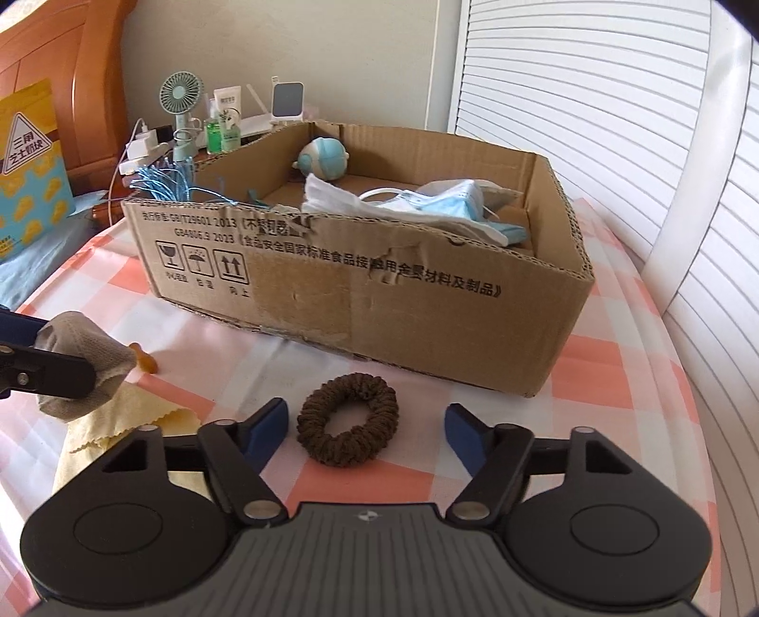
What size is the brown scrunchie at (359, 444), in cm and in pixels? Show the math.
Actual size ≈ 4.4 cm
Edge pixels: (298, 420), (397, 420)
Size in the image = 397 − 298 = 99 px
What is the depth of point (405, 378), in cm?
18.0
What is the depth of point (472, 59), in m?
0.648
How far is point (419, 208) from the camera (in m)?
0.226
